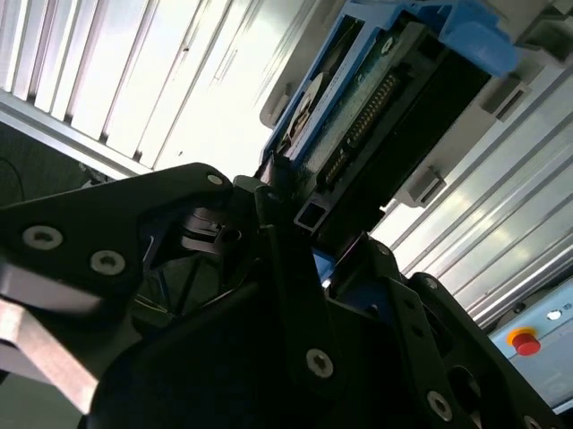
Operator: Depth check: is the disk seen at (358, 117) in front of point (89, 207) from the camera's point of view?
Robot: No
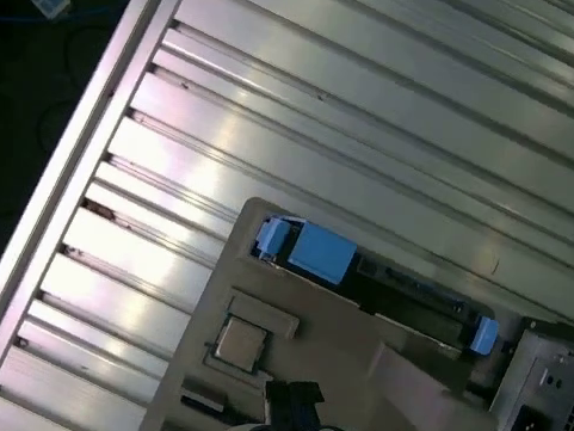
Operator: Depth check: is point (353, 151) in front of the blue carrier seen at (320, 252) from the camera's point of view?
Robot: No
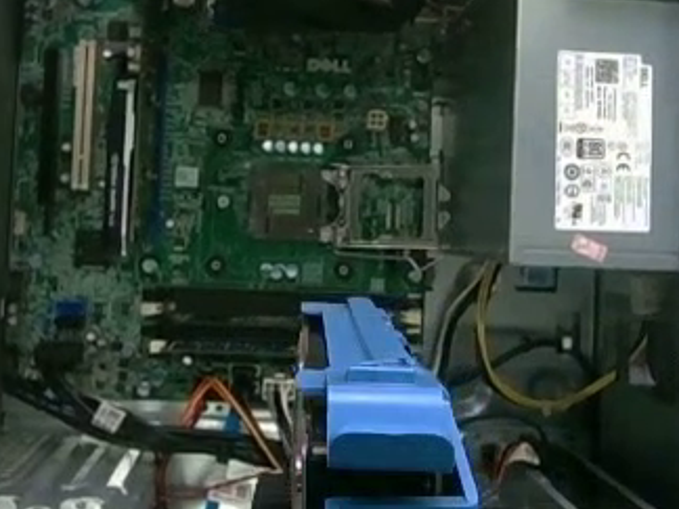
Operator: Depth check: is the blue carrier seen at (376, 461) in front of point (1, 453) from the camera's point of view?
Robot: Yes
